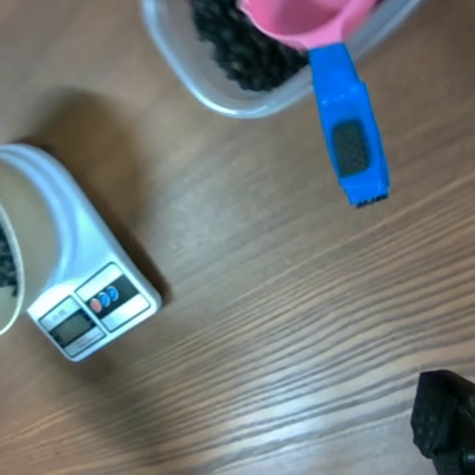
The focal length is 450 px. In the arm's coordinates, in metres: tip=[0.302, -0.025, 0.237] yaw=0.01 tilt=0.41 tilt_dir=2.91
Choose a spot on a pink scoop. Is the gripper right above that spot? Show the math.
Pink scoop: pixel (306, 11)
Spot straight below the gripper: (353, 168)
Gap right in the picture ≈ -0.030 m
Gap up in the picture ≈ 0.096 m
Picture right, in the arm's axes = (cos(yaw), sin(yaw)) = (cos(0.01), sin(0.01)) = (1.000, 0.010)
Picture up, in the arm's axes = (-sin(yaw), cos(yaw)) = (-0.010, 1.000)
Move = gap right × picture right + gap up × picture up = -0.030 × (1.000, 0.010) + 0.096 × (-0.010, 1.000) = (-0.031, 0.096) m
Target = tip + move = (0.302, -0.025) + (-0.031, 0.096) = (0.271, 0.071) m
Distance to move = √((-0.031)² + 0.096²) = 0.101 m
Lined up (within 0.02 m)? 0.101 ≥ 0.02, so no
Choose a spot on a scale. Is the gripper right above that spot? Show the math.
Scale: pixel (98, 300)
Spot straight below the gripper: (353, 168)
Gap right in the picture ≈ -0.220 m
Gap up in the picture ≈ -0.145 m
Picture right, in the arm's axes = (cos(yaw), sin(yaw)) = (cos(0.01), sin(0.01)) = (1.000, 0.010)
Picture up, in the arm's axes = (-sin(yaw), cos(yaw)) = (-0.010, 1.000)
Move = gap right × picture right + gap up × picture up = -0.220 × (1.000, 0.010) + (-0.145) × (-0.010, 1.000) = (-0.219, -0.147) m
Target = tip + move = (0.302, -0.025) + (-0.219, -0.147) = (0.083, -0.172) m
Distance to move = √((-0.219)² + (-0.147)²) = 0.264 m
Lined up (within 0.02 m)? 0.264 ≥ 0.02, so no
